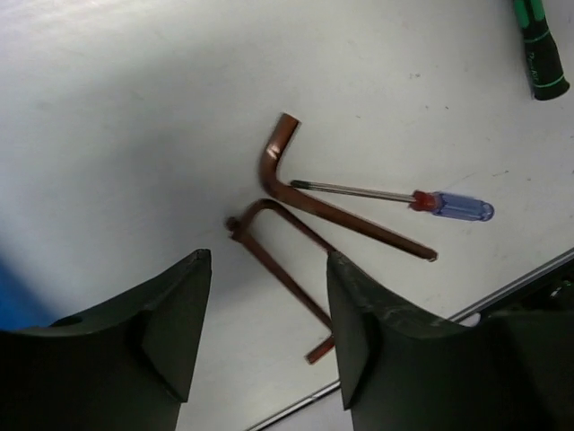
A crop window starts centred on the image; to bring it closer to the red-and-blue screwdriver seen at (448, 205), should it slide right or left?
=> Right.
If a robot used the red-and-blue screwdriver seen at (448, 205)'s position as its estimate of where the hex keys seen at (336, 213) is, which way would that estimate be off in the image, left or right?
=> Right.
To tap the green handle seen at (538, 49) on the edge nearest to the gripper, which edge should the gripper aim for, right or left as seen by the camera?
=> Left.
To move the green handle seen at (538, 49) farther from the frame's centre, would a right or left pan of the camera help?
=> Left.
